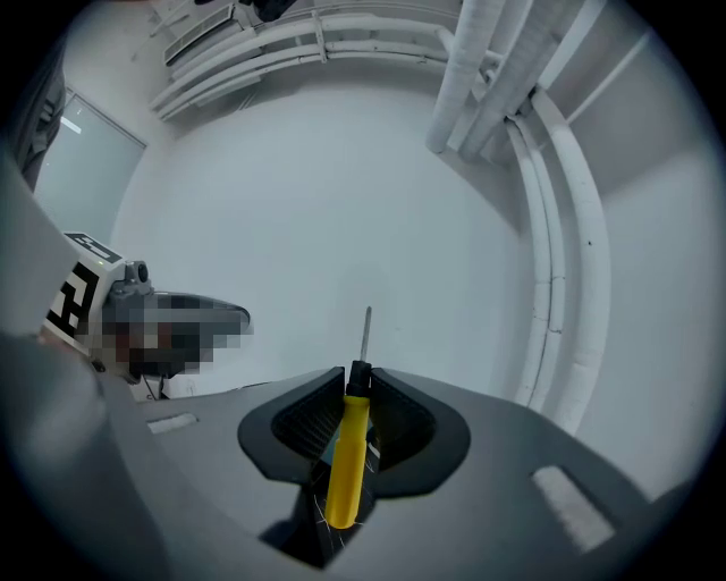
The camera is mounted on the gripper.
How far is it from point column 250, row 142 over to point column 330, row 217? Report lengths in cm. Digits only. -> 87.5
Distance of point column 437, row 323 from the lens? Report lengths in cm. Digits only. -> 69.4
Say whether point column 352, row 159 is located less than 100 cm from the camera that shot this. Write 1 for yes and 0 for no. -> 1
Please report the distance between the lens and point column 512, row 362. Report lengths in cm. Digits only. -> 64.3
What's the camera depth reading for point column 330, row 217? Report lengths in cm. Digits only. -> 73.8
